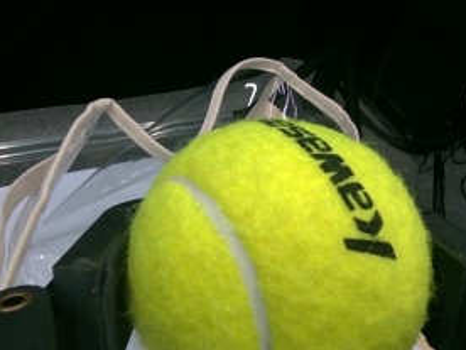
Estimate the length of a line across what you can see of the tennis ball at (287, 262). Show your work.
True span ≈ 5.7 cm
Opposite edges: (129, 262), (429, 262)
Span in pixels = 429 − 129 = 300 px
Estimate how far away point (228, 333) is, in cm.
6.0
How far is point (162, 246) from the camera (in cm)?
6.5
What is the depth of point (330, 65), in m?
1.42
